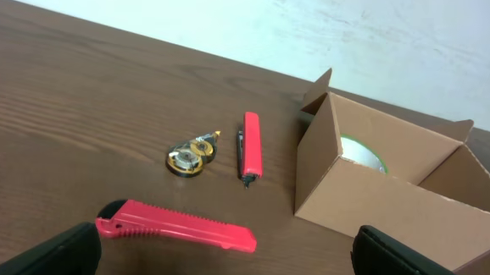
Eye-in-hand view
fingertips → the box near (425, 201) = 235 mm
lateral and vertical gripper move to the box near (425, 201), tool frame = right: 180 mm; down: 83 mm
